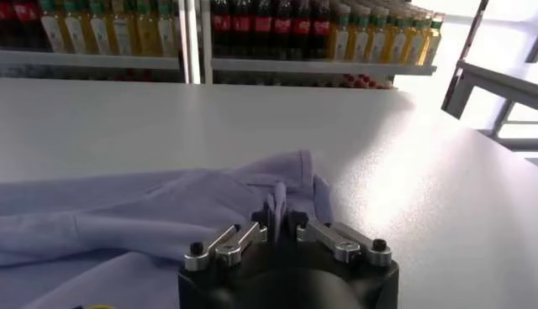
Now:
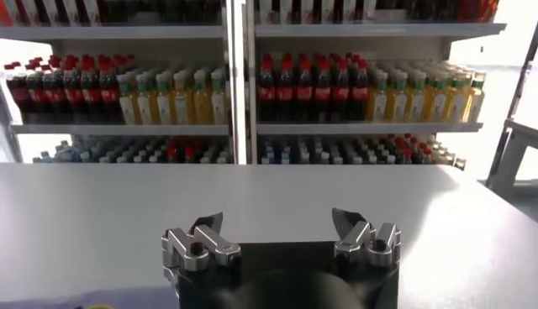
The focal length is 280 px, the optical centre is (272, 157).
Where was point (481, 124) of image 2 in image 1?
[435, 68]
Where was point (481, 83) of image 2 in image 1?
[439, 24]
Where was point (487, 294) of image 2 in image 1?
[436, 188]
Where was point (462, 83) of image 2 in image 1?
[422, 23]
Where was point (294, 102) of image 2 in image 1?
[252, 34]
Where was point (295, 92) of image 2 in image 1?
[253, 22]
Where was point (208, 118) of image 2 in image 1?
[155, 49]
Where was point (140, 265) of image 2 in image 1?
[56, 171]
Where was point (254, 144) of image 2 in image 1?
[209, 80]
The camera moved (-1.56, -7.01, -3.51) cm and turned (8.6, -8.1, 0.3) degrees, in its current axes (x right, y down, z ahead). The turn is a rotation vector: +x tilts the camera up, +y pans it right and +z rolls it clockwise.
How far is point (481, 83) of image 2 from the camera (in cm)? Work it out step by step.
Match in image 1: (439, 24)
Lens distortion: small
With the camera's turn undone = (439, 24) rotated by (-8.6, 8.1, -0.3) degrees = (485, 61)
Shift in y = 61 - 83 = -22 px
Pixels from centre = 61 - 157 = -96 px
Depth = (focal length * move down - pixels from centre * move ahead) / shift = (280 * (-7.01) - (-96) * (-3.51)) / (-22) = (-1962.8 - 336.96) / (-22) = -2299.76 / (-22) = 104.5 cm
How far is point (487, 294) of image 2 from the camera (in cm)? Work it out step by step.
Match in image 1: (436, 188)
Lens distortion: small
With the camera's turn undone = (436, 188) rotated by (-8.6, 8.1, -0.3) degrees = (501, 236)
Shift in y = 236 - 294 = -58 px
Pixels from centre = 236 - 157 = 79 px
Depth = (focal length * move down - pixels from centre * move ahead) / shift = (280 * (-7.01) - 79 * (-3.51)) / (-58) = (-1962.8 - (-277.29)) / (-58) = -1685.51 / (-58) = 29.1 cm
